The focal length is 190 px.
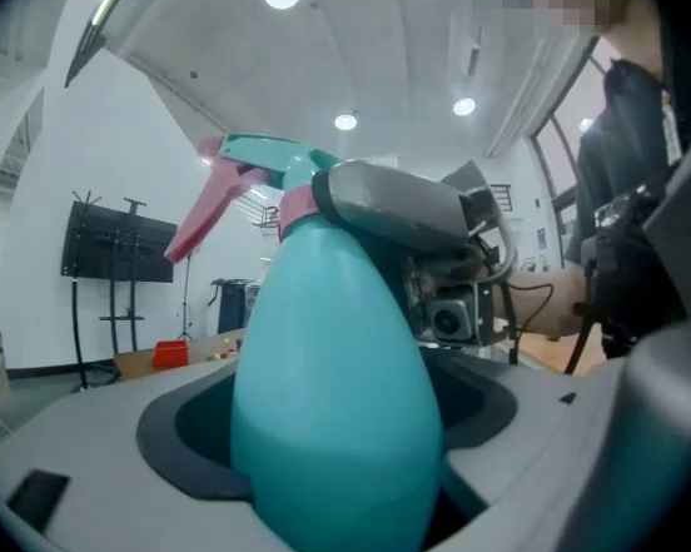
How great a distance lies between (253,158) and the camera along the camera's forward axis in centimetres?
10.0

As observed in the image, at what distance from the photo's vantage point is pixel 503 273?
9.0 cm

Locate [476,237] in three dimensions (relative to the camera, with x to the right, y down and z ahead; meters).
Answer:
(0.080, -0.023, 0.102)

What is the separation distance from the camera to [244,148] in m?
0.100

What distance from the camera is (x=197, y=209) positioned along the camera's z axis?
9.3cm

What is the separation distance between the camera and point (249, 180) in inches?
4.11

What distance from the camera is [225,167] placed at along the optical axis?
0.326 feet

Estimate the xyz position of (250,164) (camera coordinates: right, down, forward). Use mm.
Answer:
(-60, -71, 101)

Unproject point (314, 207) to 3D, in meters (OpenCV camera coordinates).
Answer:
(-0.012, -0.028, 0.073)

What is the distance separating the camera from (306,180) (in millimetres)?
85

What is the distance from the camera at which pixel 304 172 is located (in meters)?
0.088

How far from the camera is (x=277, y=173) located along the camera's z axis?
0.326ft
